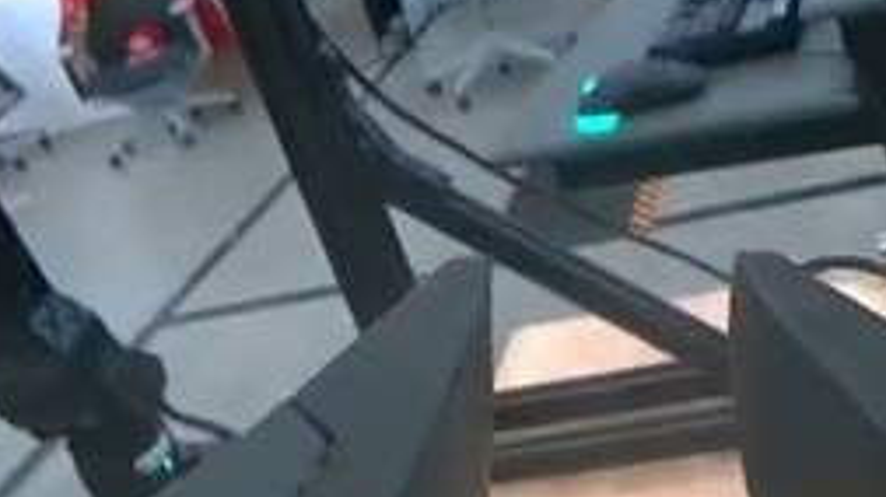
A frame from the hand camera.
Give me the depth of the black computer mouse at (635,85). The estimated depth of the black computer mouse at (635,85) from the camera is 41.3 in.
